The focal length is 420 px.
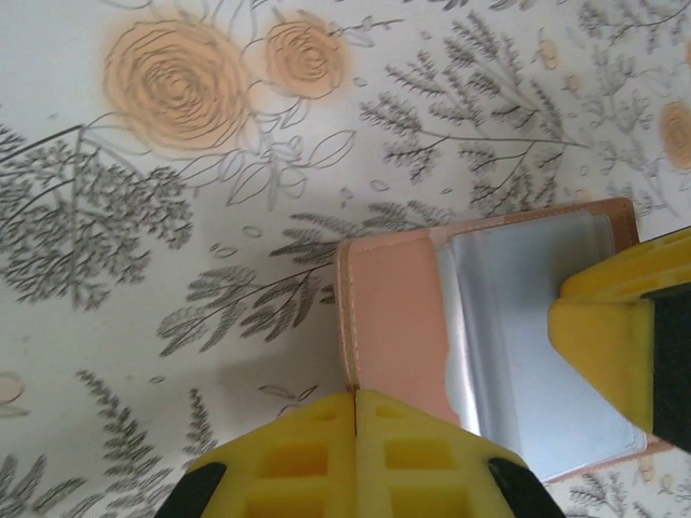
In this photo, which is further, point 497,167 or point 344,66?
point 497,167

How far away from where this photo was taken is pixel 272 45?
5.27 inches

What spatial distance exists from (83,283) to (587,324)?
0.14 m

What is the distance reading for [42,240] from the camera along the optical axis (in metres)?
0.10

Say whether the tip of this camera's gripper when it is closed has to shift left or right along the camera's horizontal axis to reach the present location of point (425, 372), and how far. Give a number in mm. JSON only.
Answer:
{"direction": "right", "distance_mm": 24}

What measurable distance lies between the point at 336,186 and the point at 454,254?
0.05 m

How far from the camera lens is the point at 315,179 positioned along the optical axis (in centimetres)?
13.8

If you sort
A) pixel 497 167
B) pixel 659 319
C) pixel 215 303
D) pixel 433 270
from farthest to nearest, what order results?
1. pixel 497 167
2. pixel 433 270
3. pixel 215 303
4. pixel 659 319

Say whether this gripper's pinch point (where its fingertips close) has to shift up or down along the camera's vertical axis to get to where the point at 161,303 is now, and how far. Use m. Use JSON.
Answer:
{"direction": "up", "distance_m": 0.022}

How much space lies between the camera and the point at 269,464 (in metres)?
0.07

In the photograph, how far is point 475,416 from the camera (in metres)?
0.15

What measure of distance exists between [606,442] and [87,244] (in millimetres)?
191

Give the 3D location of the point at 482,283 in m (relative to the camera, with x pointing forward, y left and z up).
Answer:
(0.150, -0.048, -0.008)

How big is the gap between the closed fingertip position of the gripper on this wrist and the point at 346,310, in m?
0.04

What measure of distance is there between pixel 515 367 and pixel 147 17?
0.16 meters

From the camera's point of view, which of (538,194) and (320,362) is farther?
(538,194)

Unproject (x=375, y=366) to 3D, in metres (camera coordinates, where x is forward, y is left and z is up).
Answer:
(0.131, -0.008, -0.033)

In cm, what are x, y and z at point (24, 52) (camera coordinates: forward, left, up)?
(10.6, 8.2, 5.2)

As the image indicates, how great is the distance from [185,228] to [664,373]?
130 mm

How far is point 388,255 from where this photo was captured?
0.14 m

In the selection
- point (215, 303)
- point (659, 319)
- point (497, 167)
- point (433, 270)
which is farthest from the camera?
point (497, 167)

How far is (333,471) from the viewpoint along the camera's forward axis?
0.06m

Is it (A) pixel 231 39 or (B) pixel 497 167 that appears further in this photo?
(B) pixel 497 167

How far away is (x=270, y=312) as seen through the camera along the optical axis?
0.422 ft

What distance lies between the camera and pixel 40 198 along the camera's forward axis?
0.10 meters

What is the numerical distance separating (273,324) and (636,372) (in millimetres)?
99

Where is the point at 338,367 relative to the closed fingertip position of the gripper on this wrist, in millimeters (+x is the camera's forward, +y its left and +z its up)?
(44, 5, -1)
